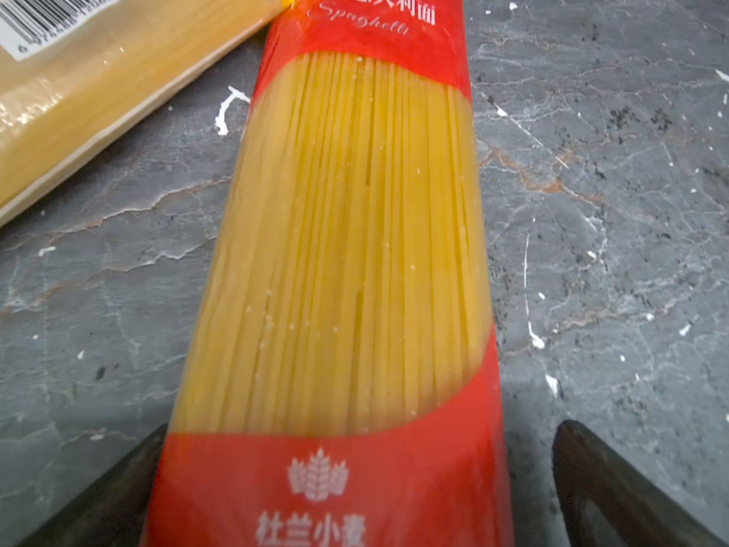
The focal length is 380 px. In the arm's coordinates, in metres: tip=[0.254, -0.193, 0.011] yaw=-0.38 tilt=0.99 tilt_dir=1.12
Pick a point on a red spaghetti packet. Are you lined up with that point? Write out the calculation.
Red spaghetti packet: pixel (383, 510)
Where the gripper would land if it went straight down: (366, 455)
Offset right in the picture ~ 0.001 m
Offset up in the picture ~ -0.009 m
Picture right, in the arm's axes = (cos(yaw), sin(yaw)) = (cos(-0.38), sin(-0.38)) = (0.929, -0.371)
Picture up, in the arm's axes = (-sin(yaw), cos(yaw)) = (0.371, 0.929)
Move = offset right * picture right + offset up * picture up = 0.001 * (0.929, -0.371) + (-0.009) * (0.371, 0.929) = (-0.002, -0.009) m
New position = tip + move = (0.254, -0.193) + (-0.002, -0.009) = (0.252, -0.202) m
Length of the move = sqrt((-0.002)**2 + (-0.009)**2) = 0.009 m
Lined up (within 0.02 m)? 0.009 < 0.02, so yes
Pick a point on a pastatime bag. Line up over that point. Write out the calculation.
Pastatime bag: pixel (334, 473)
Where the gripper would land if it went straight down: (366, 455)
Offset right in the picture ~ -0.008 m
Offset up in the picture ~ -0.003 m
Picture right, in the arm's axes = (cos(yaw), sin(yaw)) = (cos(-0.38), sin(-0.38)) = (0.929, -0.371)
Picture up, in the arm's axes = (-sin(yaw), cos(yaw)) = (0.371, 0.929)
Move = offset right * picture right + offset up * picture up = -0.008 * (0.929, -0.371) + (-0.003) * (0.371, 0.929) = (-0.009, 0.000) m
New position = tip + move = (0.254, -0.193) + (-0.009, 0.000) = (0.245, -0.193) m
Length of the move = sqrt((-0.009)**2 + 0.000**2) = 0.009 m
Lined up before the move (within 0.02 m)? 0.009 < 0.02, so yes
